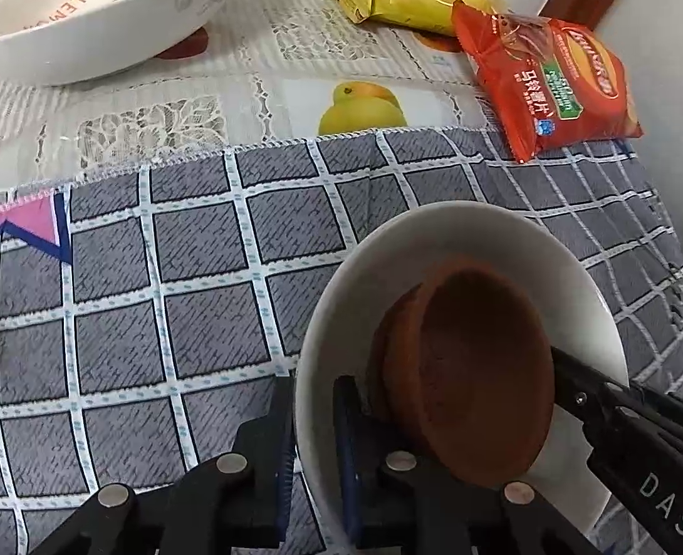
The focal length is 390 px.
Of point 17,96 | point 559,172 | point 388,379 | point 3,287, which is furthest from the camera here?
point 559,172

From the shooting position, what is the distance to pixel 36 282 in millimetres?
131

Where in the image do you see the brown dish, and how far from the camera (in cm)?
[470,376], 12.8 cm

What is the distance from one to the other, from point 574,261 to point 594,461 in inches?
2.81

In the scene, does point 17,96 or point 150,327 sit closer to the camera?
point 150,327

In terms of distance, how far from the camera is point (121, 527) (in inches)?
2.01

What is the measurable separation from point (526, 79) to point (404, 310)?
0.189 m

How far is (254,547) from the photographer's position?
6.1 cm

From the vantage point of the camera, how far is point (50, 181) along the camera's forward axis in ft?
0.481

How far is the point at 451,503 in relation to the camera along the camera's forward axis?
2.52 inches

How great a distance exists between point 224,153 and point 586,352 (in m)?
0.183

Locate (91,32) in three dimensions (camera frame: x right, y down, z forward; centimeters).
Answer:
(-11.6, -12.0, 12.8)

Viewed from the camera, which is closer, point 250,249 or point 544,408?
point 544,408

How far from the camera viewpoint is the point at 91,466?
0.110 meters

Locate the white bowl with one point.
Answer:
[452,244]

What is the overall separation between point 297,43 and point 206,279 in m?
0.182

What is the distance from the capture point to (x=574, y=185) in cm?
24.0

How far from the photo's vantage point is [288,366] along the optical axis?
5.73 inches

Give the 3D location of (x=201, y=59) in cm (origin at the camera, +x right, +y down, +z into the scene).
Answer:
(-8.6, -14.0, 20.5)
